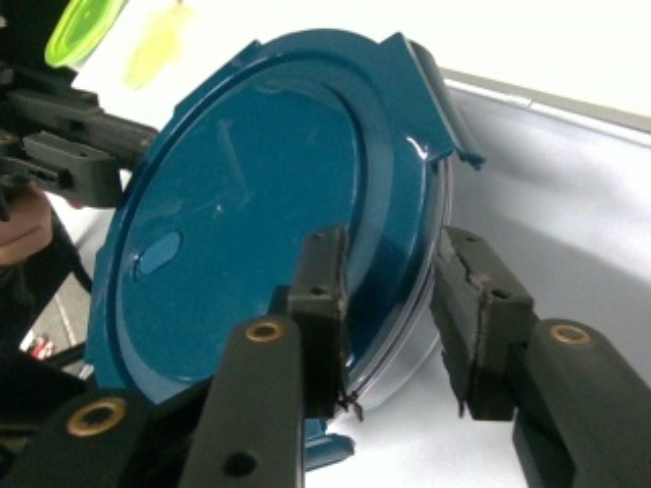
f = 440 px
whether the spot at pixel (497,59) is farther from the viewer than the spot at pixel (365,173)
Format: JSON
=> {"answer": true}
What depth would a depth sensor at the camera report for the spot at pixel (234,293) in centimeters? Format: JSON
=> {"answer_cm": 13.4}
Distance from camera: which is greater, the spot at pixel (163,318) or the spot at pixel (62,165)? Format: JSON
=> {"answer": "spot at pixel (62,165)"}
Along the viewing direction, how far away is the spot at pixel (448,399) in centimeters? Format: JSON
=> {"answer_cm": 15.4}
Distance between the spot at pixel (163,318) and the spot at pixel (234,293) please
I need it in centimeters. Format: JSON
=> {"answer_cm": 4.0}
